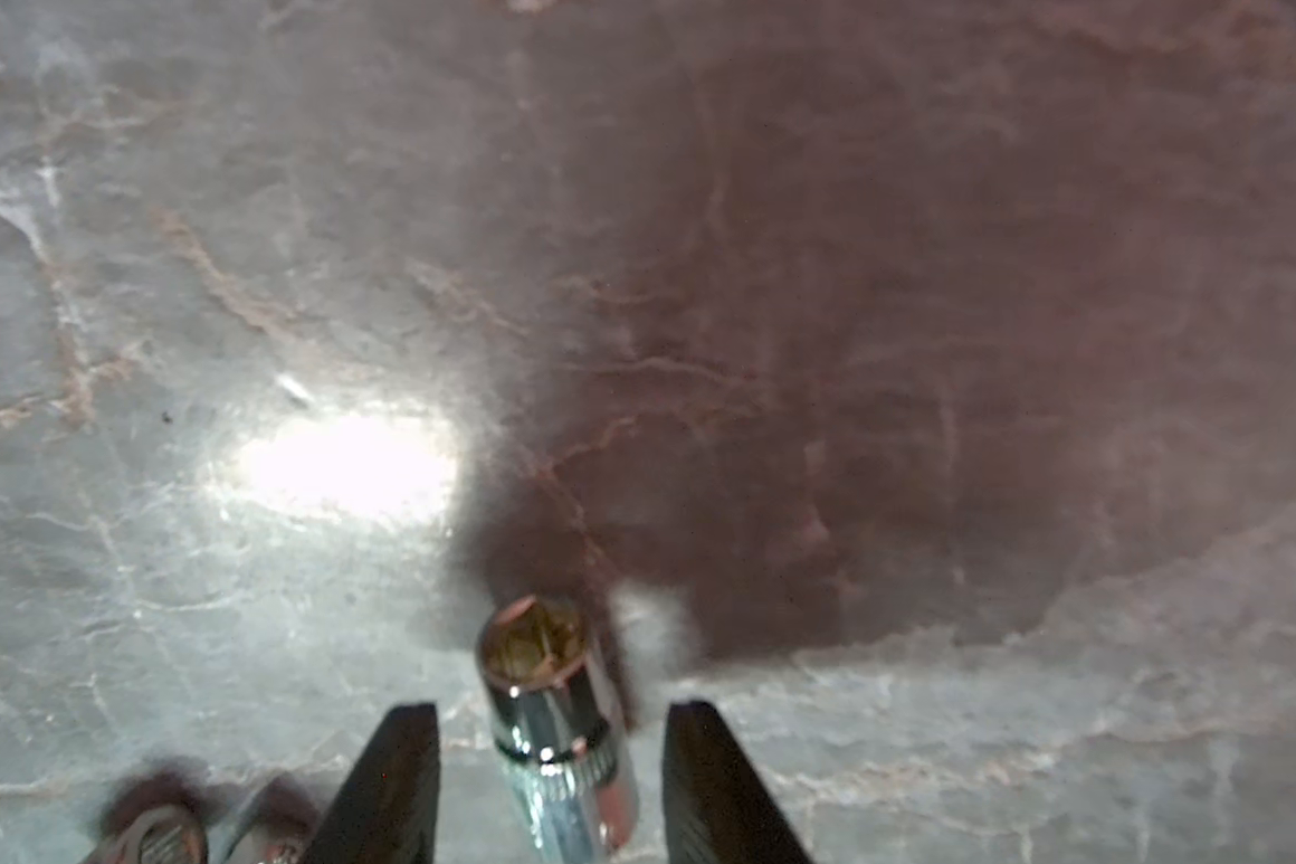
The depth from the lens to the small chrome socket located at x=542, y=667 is 92 millimetres.
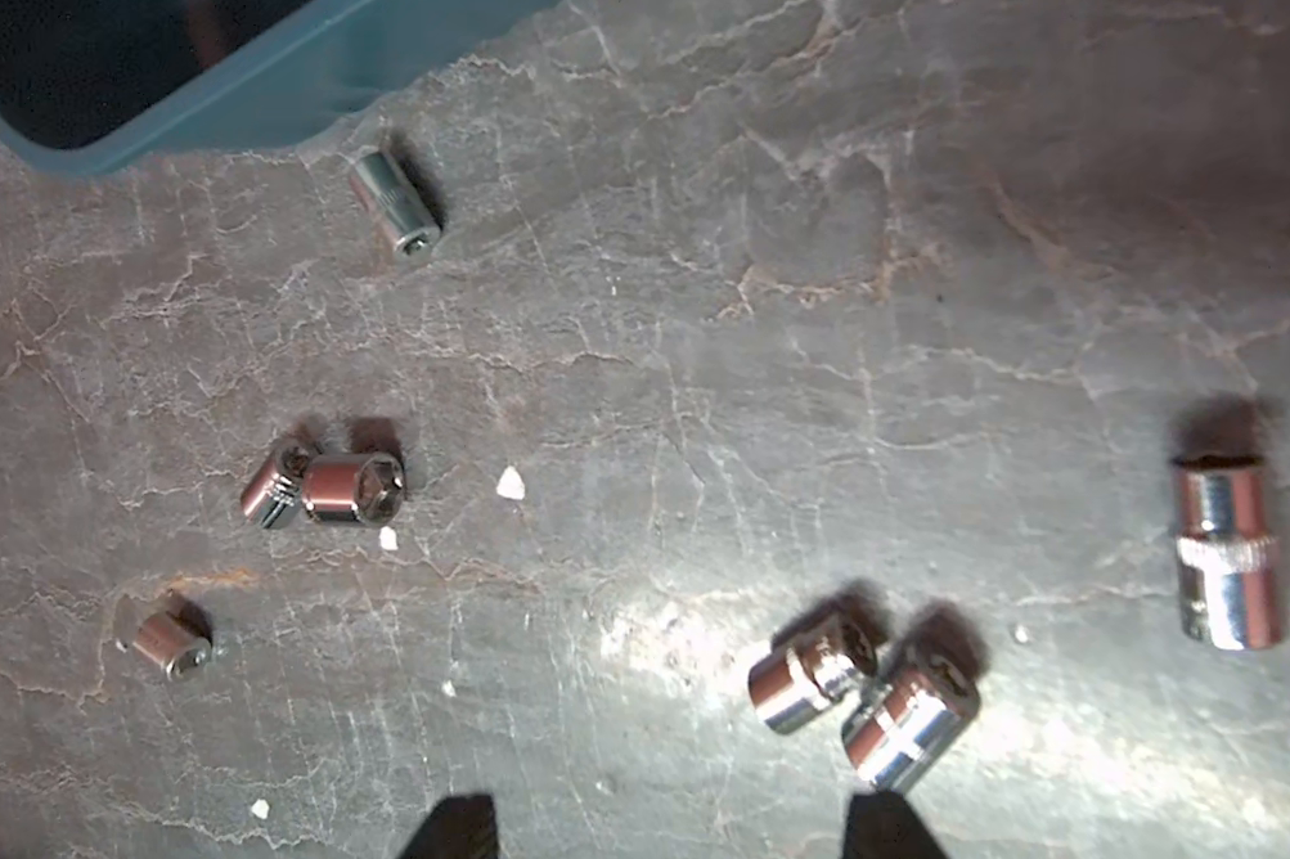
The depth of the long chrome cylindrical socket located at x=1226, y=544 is 147 millimetres.
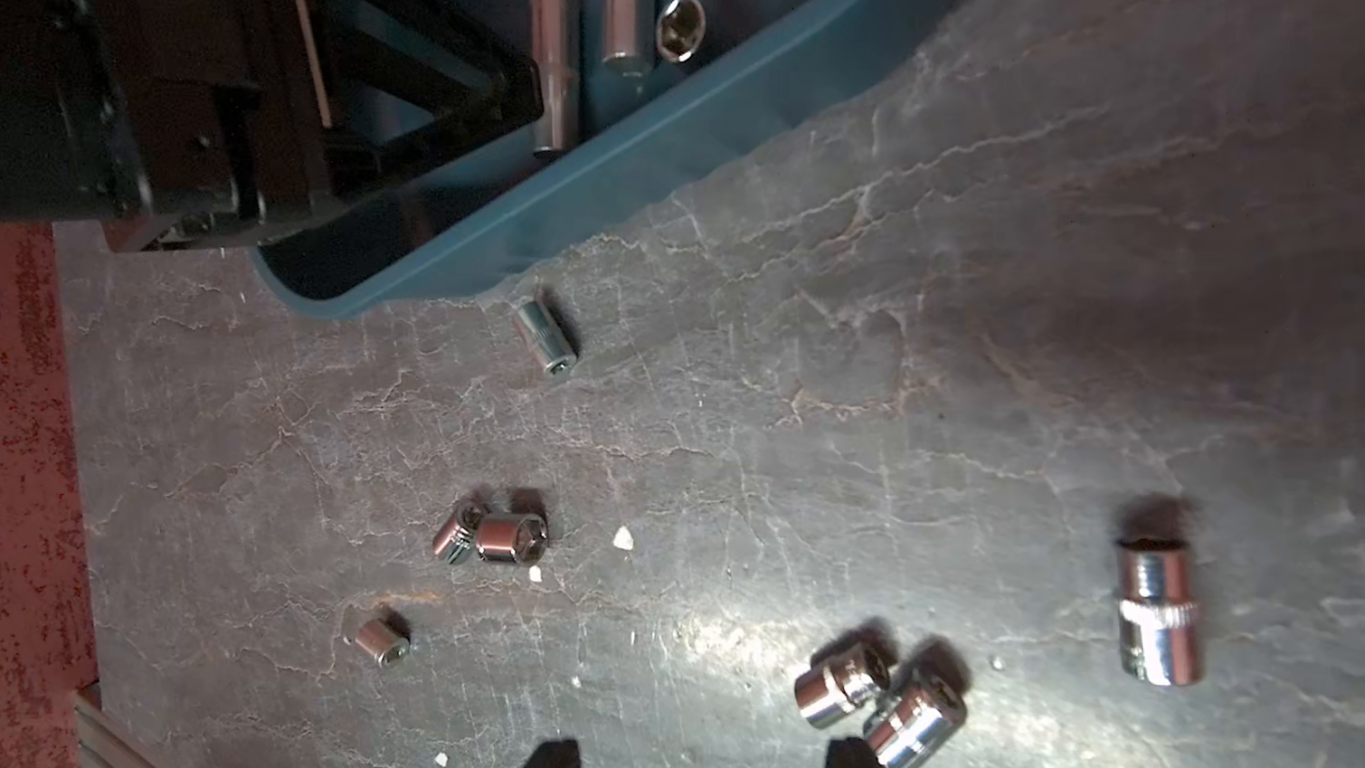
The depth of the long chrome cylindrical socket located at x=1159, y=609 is 140 millimetres.
